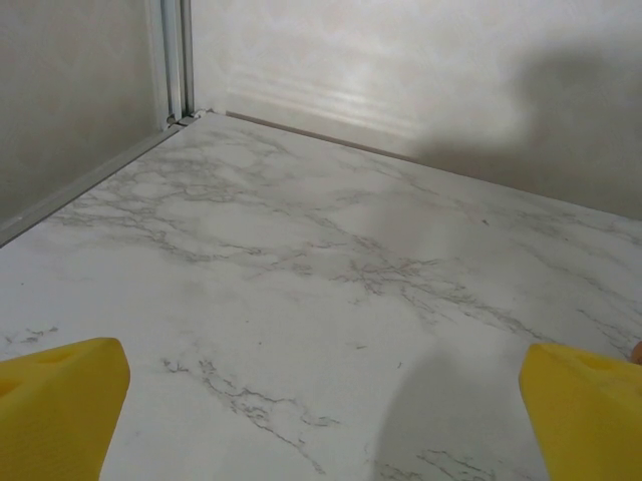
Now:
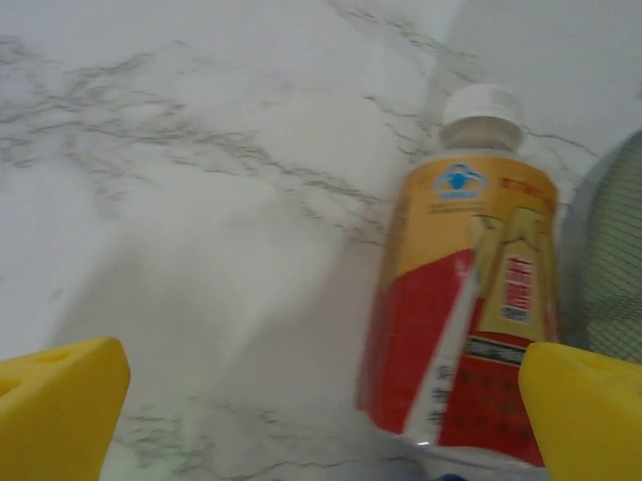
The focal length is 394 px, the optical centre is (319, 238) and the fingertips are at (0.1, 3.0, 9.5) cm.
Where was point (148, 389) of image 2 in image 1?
[467, 444]
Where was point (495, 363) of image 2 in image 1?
out of view
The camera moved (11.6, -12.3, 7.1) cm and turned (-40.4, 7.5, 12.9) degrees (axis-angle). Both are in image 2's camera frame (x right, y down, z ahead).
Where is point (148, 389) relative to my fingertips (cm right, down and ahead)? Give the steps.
Match in image 1: (467, 444)
Lens distortion: small
Without the rotation = (467, 444) rotated by (40.4, -7.5, -12.9) degrees = (408, 120)
Parallax in y = 120 - 389 = -269 px
Pixels from centre = 120 - 238 = -118 px
Depth = (focal length · move down - pixels from centre · move ahead) / parallax = (394 · (-12.3) - (-118) · 7.1) / (-269) = (-4846.2 - (-837.8)) / (-269) = -4008.4 / (-269) = 14.9 cm
Right of the camera = (x - centre x) · depth / focal length = (148 - 319) · 14.9 / 394 = -6.5 cm
Down from the camera = (y - centre y) · depth / focal length = (389 - 238) · 14.9 / 394 = 5.7 cm
From the fingertips = (right, down, depth) - fingertips = (-6.5, 5.7, 14.9) - (0.1, 3.0, 9.5) = (-6.6, 2.7, 5.4) cm
Between the fingers? no
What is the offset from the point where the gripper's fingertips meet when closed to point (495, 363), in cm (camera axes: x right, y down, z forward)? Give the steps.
Match in image 1: out of view, so can't triangulate
Depth by eye ≈ 11.1 cm
Right of the camera = (x - centre x) · depth / focal length = (495 - 319) · 11.1 / 394 = 5.0 cm
Down from the camera = (y - centre y) · depth / focal length = (363 - 238) · 11.1 / 394 = 3.5 cm
From the fingertips = (right, down, depth) - fingertips = (5.0, 3.5, 11.1) - (0.1, 3.0, 9.5) = (4.9, 0.5, 1.6) cm
Between the fingers? maybe
